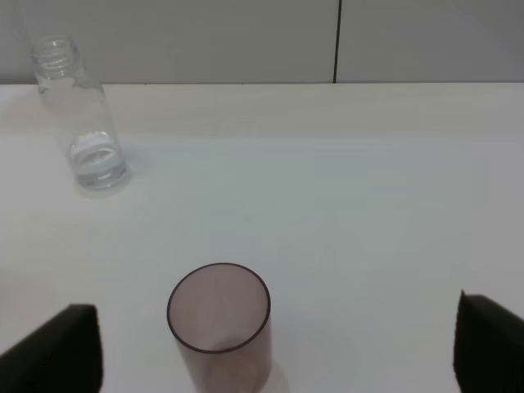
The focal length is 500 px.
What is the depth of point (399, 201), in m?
0.530
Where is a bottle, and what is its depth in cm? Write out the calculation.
Pixel: (78, 115)
Endpoints: (51, 122), (107, 102)
Size in the image = √((107 − 51)² + (122 − 102)²) = 59 px
Actual size ≈ 5.9 cm
Depth = focal length × actual size / size in the image = 500 × 5.9 / 59 = 50.0 cm
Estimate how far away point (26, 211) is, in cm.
53.5
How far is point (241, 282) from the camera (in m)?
0.363
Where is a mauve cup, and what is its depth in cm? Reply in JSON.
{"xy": [219, 328], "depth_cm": 40.0}
